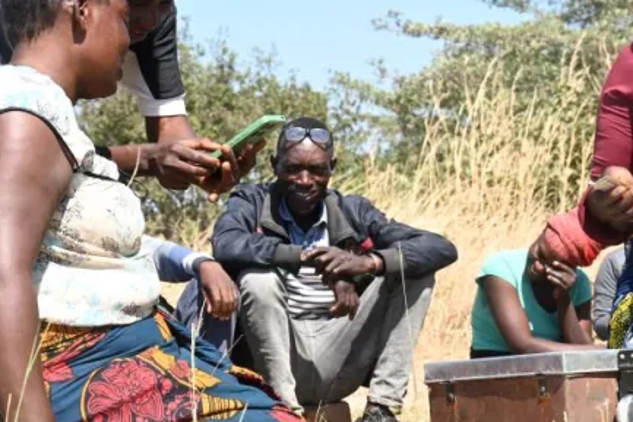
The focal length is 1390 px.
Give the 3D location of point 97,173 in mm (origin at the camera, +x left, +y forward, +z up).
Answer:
(501, 3186, 87)

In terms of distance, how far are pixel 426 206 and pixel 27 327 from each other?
711 centimetres

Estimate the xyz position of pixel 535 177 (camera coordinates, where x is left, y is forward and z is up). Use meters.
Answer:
(-1.59, 10.13, 0.24)

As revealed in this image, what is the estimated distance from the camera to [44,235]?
3011 millimetres

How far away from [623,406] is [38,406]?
1457 millimetres

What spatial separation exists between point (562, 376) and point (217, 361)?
0.84 meters

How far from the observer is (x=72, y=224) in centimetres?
310

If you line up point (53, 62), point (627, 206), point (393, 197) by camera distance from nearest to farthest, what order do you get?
point (53, 62) < point (627, 206) < point (393, 197)

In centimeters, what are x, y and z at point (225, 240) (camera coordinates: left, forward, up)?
(39, 601, -13)

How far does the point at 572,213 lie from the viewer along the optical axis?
416 centimetres

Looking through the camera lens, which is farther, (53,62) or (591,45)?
(591,45)

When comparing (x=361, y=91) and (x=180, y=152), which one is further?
(x=361, y=91)

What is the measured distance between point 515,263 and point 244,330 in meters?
1.20

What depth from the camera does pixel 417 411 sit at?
238 inches

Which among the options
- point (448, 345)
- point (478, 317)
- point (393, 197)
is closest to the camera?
point (478, 317)

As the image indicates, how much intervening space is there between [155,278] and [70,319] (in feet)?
0.88

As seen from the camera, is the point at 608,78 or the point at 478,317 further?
the point at 478,317

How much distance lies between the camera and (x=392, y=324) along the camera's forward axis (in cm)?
617

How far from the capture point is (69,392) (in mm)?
3088

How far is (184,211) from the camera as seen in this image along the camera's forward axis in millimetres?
12446

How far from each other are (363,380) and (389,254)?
0.59m

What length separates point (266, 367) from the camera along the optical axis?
587 centimetres

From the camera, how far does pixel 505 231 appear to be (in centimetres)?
961
